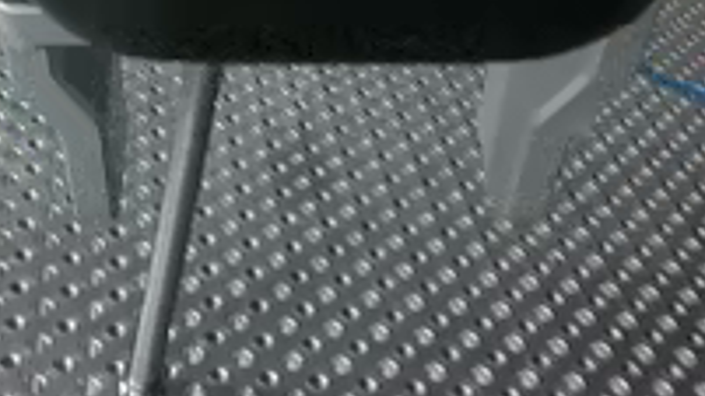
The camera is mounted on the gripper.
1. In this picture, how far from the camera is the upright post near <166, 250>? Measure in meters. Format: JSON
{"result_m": 0.353}
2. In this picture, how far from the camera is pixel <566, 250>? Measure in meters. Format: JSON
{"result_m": 0.539}
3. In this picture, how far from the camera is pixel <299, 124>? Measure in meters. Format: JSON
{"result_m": 0.572}
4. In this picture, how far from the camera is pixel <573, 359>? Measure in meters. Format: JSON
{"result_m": 0.477}
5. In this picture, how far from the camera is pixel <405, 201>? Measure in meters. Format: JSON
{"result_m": 0.539}
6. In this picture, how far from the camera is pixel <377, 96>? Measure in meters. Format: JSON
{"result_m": 0.615}
